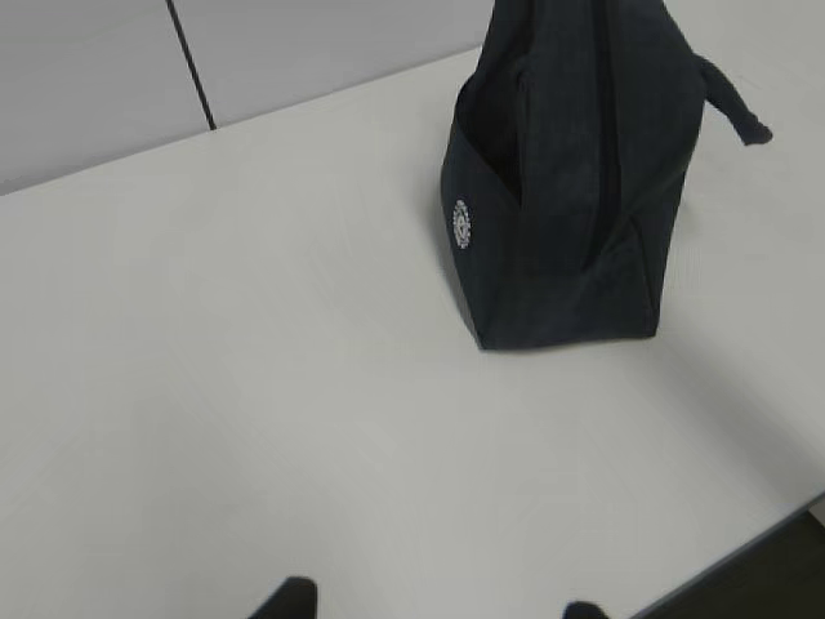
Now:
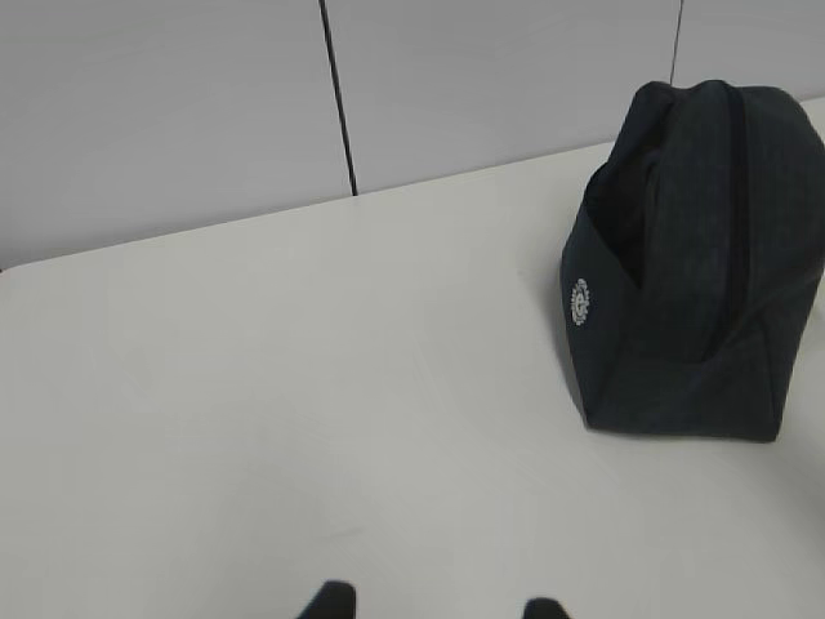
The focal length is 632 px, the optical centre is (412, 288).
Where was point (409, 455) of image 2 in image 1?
[306, 407]
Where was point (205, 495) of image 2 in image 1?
[86, 487]
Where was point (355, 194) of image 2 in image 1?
[212, 128]
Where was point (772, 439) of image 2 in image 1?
[653, 334]
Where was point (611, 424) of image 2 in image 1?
[504, 343]
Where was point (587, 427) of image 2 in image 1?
[481, 349]
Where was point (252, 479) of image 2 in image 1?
[137, 460]
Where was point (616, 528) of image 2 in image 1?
[518, 444]
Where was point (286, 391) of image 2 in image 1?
[163, 358]
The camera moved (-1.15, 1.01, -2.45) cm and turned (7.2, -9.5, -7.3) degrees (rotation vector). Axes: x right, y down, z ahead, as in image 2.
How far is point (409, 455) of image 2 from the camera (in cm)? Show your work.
Match in image 1: (306, 407)
Lens distortion: small
With the camera's turn undone = (306, 407) rotated by (-7.2, 9.5, 7.3) degrees = (390, 481)
Shift in y = 481 − 455 = 26 px
Pixels from centre = 481 − 288 = 193 px
Depth = (focal length × move down − pixels from centre × move ahead) ÷ shift = (632 × 1.01 − 193 × (-2.45)) ÷ 26 = (638.32 − (-472.85)) ÷ 26 = 1111.17 ÷ 26 = 42.7 cm
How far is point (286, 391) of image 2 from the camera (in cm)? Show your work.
Match in image 1: (163, 358)
Lens distortion: small
With the camera's turn undone = (163, 358) rotated by (-7.2, 9.5, 7.3) degrees = (263, 409)
Shift in x = 263 − 286 = -23 px
Pixels from centre = 263 − 412 = -149 px
Depth = (focal length × move right − pixels from centre × move ahead) ÷ shift = (632 × (-1.15) − (-149) × (-2.45)) ÷ (-23) = (-726.8 − 365.05) ÷ (-23) = -1091.85 ÷ (-23) = 47.5 cm
